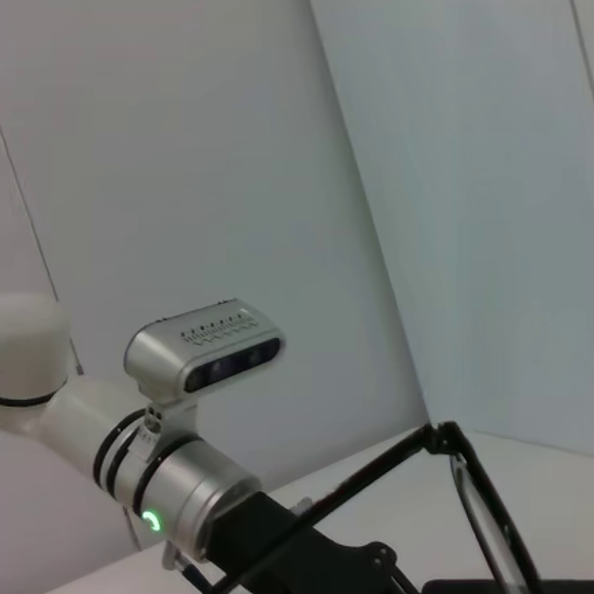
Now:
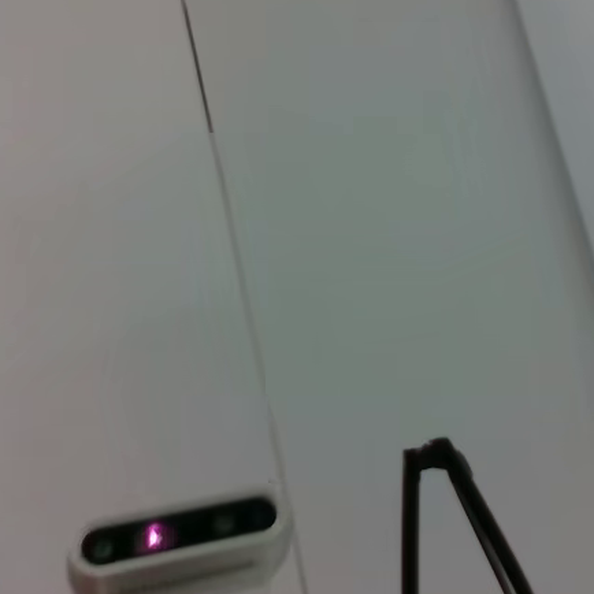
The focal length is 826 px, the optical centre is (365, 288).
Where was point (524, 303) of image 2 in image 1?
[264, 84]
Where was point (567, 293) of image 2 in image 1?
[301, 75]
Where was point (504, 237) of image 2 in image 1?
[244, 20]
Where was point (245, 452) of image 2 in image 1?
[7, 228]
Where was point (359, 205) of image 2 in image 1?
out of view
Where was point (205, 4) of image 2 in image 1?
out of view
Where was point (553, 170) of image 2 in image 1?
out of view
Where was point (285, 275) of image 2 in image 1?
[28, 54]
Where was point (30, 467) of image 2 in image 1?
out of view
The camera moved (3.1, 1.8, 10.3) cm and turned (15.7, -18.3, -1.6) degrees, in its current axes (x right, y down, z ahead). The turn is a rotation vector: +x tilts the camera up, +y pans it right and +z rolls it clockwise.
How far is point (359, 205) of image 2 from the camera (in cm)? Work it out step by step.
Match in image 1: out of view, so can't triangulate
Depth ≈ 82.0 cm
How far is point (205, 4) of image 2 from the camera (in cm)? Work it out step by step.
Match in image 1: out of view, so can't triangulate
Depth ≈ 83.7 cm
